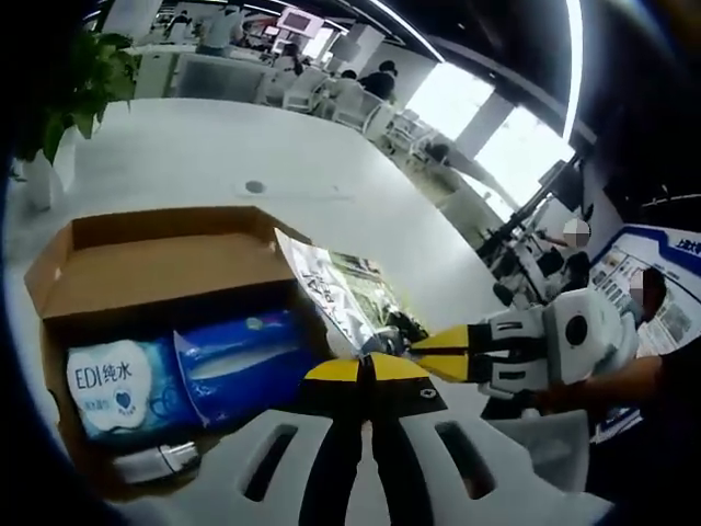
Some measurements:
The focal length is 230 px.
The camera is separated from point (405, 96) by 179 inches.
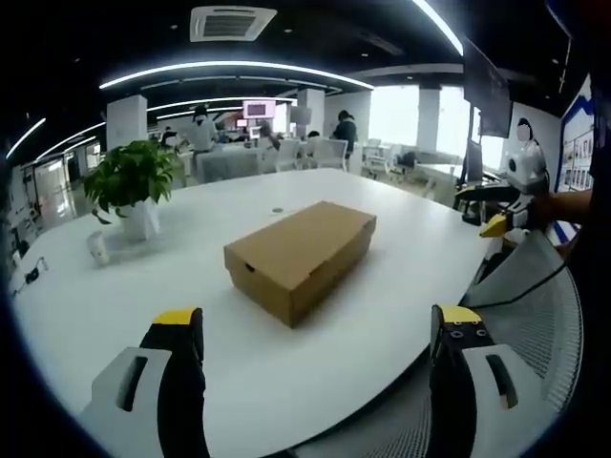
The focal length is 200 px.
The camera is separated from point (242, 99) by 220 inches.
